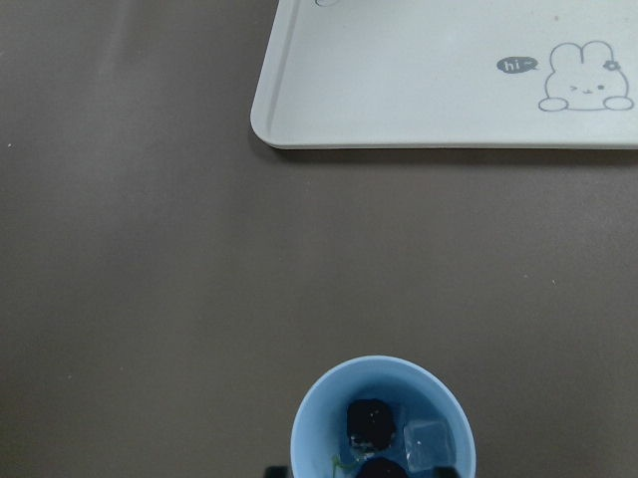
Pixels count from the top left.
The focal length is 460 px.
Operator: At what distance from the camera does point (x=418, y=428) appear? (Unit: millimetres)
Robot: Estimated at 235 millimetres.
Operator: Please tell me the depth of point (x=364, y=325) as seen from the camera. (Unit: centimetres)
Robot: About 29.9 centimetres.
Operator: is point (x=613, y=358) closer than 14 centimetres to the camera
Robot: No
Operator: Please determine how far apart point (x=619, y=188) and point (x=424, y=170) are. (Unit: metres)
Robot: ~0.124 metres
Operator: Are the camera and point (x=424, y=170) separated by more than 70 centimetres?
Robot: No
